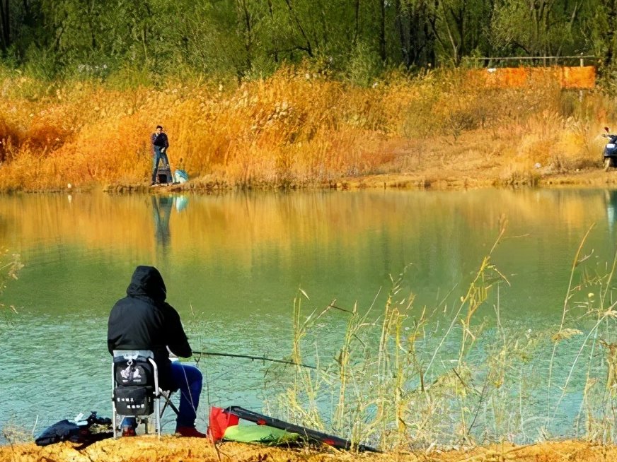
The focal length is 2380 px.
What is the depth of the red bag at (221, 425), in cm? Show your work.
Edges: (215, 406), (215, 442)
Real size ≈ 18.8 cm
Size in pixels = 442 − 406 = 36 px
Depth = focal length × real size / size in pixels = 2380 × 18.8 / 36 = 1242.9 cm
